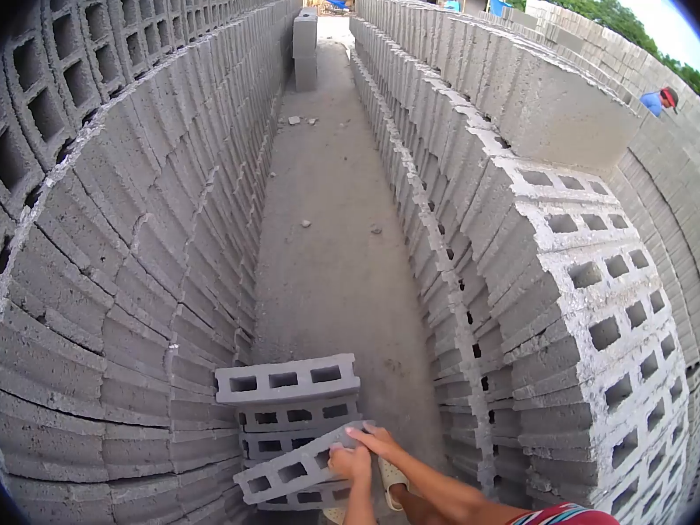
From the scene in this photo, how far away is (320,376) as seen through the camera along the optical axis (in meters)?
0.661

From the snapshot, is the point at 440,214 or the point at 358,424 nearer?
the point at 358,424

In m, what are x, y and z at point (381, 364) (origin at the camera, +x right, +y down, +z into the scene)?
(0.133, 0.431, 1.078)

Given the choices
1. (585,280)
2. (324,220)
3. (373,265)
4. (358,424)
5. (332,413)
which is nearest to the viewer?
(585,280)

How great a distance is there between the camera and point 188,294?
1.895 ft

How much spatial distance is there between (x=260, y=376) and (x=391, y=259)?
2.891 feet

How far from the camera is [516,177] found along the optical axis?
37.1 centimetres

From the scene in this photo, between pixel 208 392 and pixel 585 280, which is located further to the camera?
pixel 208 392

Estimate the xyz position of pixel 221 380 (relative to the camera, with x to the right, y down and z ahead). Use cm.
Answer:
(-36.3, 33.1, 64.4)

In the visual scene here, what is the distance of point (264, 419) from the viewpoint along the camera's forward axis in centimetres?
77.7

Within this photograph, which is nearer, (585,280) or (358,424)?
(585,280)

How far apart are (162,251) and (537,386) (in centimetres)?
75.7

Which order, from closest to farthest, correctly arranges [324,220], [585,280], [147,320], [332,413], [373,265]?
[585,280]
[147,320]
[332,413]
[373,265]
[324,220]

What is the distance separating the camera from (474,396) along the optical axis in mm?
588

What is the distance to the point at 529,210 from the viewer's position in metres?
0.353

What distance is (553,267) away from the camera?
30.2cm

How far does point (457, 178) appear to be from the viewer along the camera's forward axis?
53.4cm

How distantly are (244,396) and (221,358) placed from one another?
0.705 feet

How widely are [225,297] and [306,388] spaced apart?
0.439 meters

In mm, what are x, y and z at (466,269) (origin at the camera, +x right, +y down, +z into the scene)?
(329, 20, 716)

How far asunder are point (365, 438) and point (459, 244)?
565 mm

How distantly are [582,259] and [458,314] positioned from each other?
43.0 cm

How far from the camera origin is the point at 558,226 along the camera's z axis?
1.128 ft
